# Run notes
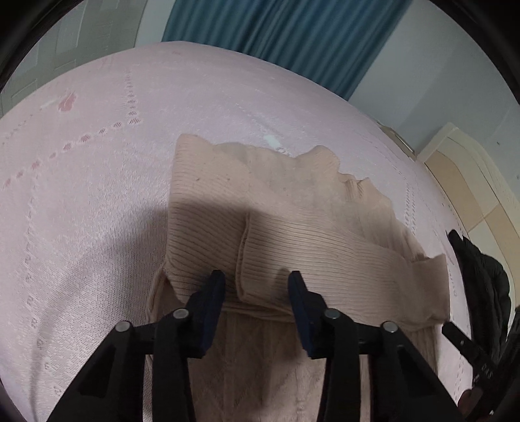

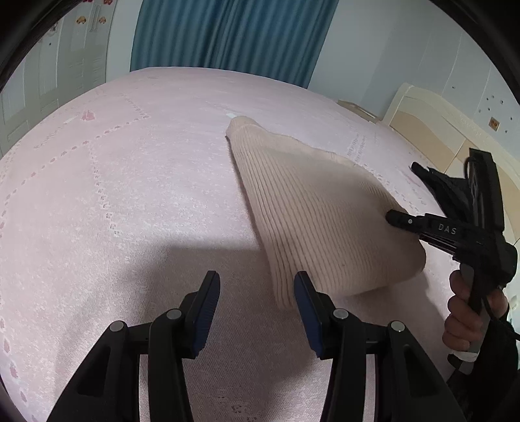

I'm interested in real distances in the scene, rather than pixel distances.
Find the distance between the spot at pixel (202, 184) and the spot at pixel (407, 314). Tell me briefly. Looks like 0.287 m.
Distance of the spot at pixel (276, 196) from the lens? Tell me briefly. Looks like 0.193 m.
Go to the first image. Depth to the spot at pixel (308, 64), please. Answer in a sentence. I'd say 1.263 m.
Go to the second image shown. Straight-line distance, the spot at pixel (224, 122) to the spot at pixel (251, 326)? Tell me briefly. Just about 0.371 m.
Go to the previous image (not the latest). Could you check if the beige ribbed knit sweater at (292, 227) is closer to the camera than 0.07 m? no
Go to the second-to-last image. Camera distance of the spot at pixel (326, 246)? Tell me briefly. Looks like 0.159 m.
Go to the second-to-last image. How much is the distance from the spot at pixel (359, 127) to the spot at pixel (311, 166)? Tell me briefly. 0.600 m
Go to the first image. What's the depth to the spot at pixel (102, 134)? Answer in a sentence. I'd say 0.159 m.
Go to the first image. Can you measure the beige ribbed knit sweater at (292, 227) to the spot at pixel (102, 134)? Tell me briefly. Around 0.229 m.
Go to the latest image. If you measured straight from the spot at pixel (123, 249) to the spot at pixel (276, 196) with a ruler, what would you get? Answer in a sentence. It's about 0.150 m.
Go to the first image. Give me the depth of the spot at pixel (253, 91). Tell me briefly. Approximately 0.387 m.
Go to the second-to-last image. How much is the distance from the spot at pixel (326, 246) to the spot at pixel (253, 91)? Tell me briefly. Looks like 0.403 m.
